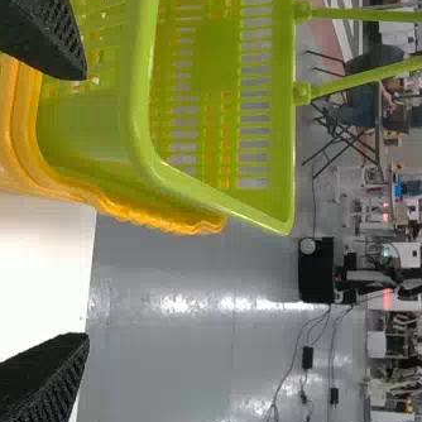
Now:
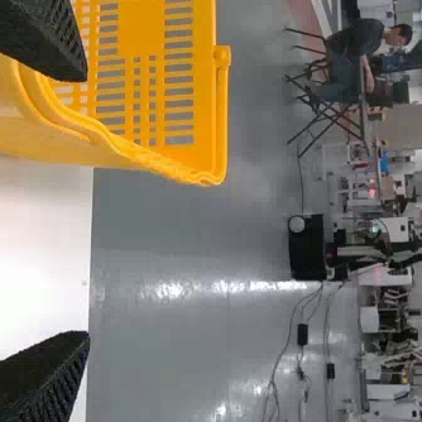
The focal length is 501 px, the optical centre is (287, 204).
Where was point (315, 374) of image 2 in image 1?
[318, 399]
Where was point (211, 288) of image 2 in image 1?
[217, 307]
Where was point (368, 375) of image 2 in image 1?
[372, 402]
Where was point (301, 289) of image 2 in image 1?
[308, 311]
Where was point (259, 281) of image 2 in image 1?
[266, 301]
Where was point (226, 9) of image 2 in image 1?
hidden
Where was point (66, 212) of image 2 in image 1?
[65, 245]
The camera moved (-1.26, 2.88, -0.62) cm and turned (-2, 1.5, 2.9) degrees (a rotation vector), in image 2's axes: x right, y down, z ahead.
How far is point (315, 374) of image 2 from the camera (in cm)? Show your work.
Same point in image 1: (318, 399)
Lens distortion: small
Corrected for the turn = (318, 399) rotated by (2, -1.5, -2.9) degrees = (314, 377)
Parallax in y = 377 - 374 = 3 px, too small to triangulate
Estimated depth ≈ 519.4 cm
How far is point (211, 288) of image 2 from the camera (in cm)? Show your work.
Same point in image 1: (217, 307)
Lens distortion: small
Corrected for the turn = (217, 307) rotated by (2, -1.5, -2.9) degrees = (209, 293)
Parallax in y = 293 - 288 = 5 px, too small to triangulate
Estimated depth ≈ 271.8 cm
